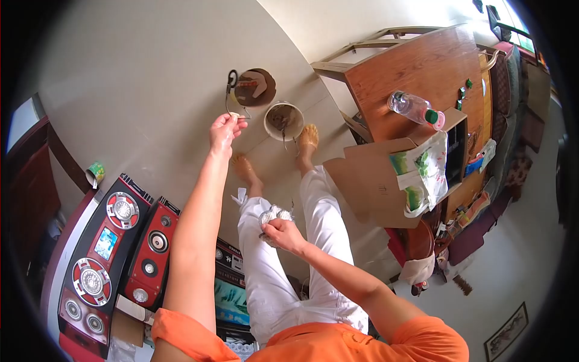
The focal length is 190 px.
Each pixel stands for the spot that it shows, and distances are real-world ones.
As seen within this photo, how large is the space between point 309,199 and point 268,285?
318mm

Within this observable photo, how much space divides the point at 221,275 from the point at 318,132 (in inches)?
39.27

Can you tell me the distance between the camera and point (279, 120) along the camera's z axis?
0.76m

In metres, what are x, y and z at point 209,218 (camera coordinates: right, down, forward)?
(-0.137, 0.064, 0.296)

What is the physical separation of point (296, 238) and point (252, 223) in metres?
0.24

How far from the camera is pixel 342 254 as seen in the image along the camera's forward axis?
51.5cm

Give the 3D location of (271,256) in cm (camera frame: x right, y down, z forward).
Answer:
(-5.6, 23.8, 55.0)

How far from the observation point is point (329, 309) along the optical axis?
16.03 inches

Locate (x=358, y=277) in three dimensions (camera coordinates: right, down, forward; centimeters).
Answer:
(14.7, 20.4, 33.5)

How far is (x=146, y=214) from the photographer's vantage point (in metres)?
0.77

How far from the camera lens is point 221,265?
3.421 feet

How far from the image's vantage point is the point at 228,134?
14.66 inches

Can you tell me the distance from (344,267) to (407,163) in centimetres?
35.4

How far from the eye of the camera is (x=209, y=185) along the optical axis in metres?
0.32

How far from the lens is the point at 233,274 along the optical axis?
3.462 ft

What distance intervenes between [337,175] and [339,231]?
216mm

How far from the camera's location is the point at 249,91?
633 mm

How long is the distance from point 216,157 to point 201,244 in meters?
0.17
